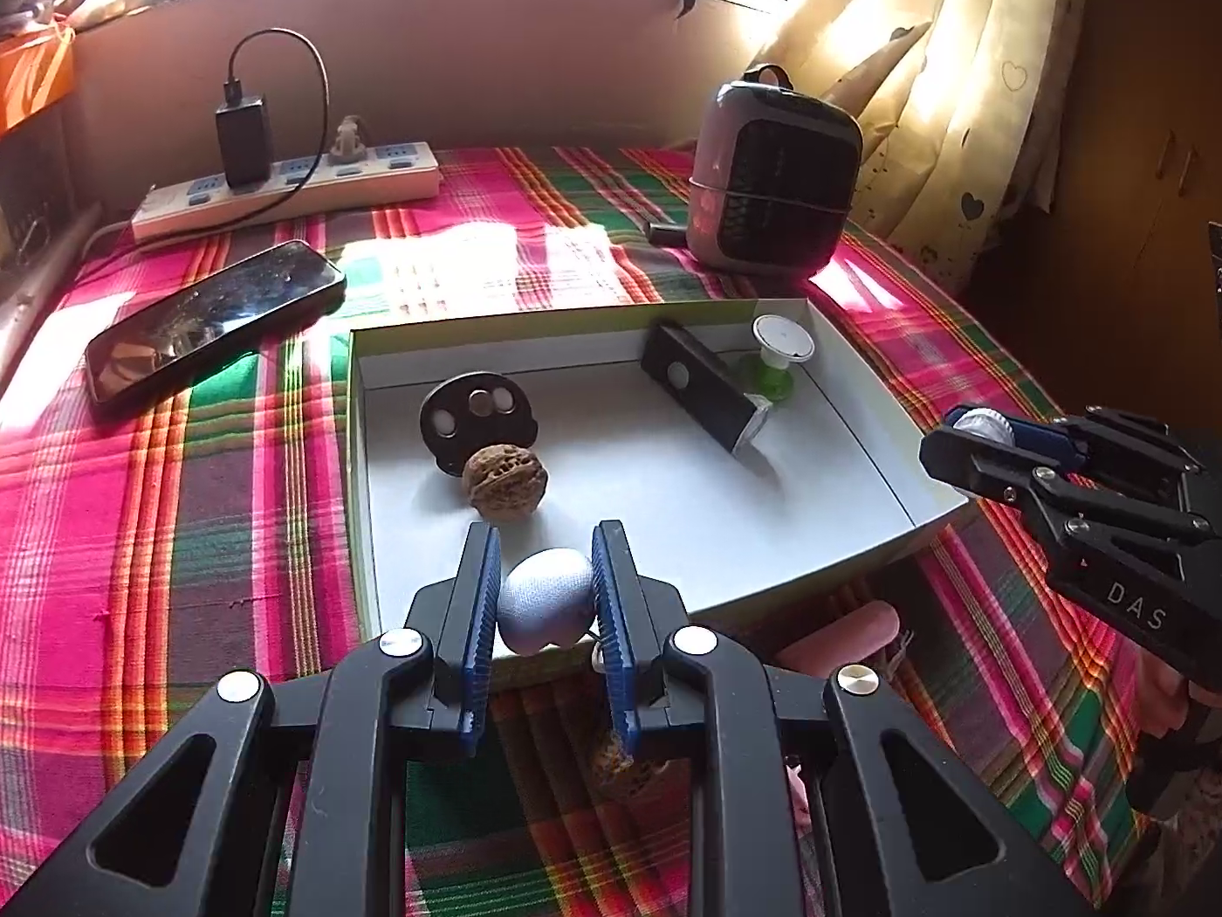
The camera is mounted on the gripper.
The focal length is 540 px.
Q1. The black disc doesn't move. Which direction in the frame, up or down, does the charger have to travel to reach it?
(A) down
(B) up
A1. (A)

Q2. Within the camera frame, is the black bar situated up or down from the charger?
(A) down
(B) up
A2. (A)

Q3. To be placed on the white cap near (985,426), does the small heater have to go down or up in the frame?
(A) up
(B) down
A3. (B)

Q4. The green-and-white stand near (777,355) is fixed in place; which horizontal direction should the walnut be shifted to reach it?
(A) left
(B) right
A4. (B)

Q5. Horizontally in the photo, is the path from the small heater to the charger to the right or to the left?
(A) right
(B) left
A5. (B)

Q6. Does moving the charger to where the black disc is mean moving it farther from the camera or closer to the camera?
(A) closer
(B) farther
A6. (A)

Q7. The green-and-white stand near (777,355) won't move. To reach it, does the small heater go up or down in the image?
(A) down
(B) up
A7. (A)

